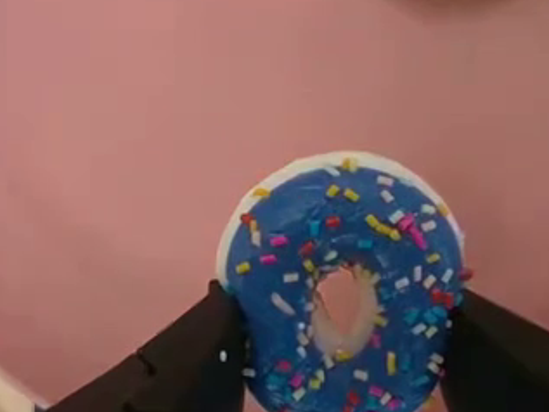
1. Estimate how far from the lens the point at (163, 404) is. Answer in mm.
roughly 62 mm
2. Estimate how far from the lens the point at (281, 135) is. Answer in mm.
roughly 133 mm
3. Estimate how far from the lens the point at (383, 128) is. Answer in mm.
roughly 126 mm
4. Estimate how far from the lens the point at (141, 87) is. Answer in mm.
roughly 143 mm
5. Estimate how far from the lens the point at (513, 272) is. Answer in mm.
roughly 113 mm
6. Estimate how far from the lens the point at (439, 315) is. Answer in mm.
roughly 92 mm
